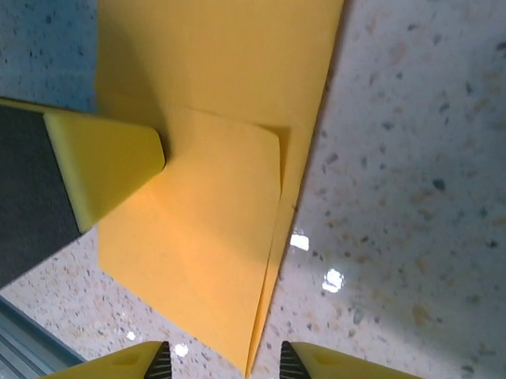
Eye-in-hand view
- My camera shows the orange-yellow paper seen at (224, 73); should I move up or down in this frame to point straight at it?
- up
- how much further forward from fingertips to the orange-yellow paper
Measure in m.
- approximately 0.049 meters
